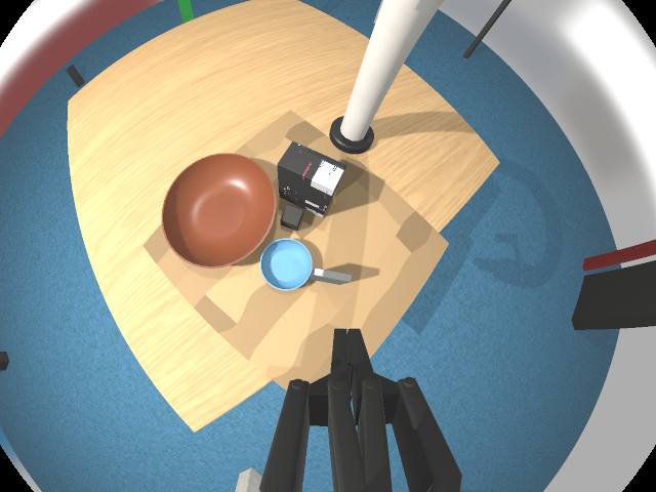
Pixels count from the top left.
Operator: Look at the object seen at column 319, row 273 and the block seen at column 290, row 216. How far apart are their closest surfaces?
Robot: 0.073 m
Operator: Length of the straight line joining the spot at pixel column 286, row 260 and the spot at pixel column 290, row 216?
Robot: 0.070 m
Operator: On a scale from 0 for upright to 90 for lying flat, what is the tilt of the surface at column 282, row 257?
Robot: 90°
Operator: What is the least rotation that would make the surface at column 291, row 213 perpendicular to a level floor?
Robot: 90°
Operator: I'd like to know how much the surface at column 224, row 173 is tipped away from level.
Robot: 38°
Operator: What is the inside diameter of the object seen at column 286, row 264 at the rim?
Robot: 0.076 m
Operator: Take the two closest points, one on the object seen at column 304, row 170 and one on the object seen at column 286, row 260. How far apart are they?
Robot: 0.061 m
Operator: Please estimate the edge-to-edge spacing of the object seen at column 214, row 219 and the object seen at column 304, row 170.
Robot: 0.008 m
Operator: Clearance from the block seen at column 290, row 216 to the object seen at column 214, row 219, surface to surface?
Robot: 0.013 m
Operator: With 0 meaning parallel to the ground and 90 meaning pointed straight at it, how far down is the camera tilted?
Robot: 75°
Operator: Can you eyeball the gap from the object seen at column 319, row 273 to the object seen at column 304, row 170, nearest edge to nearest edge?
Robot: 0.097 m
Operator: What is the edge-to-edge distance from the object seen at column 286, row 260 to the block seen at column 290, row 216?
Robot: 0.021 m
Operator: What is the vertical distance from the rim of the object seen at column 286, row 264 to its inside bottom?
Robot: 0.018 m
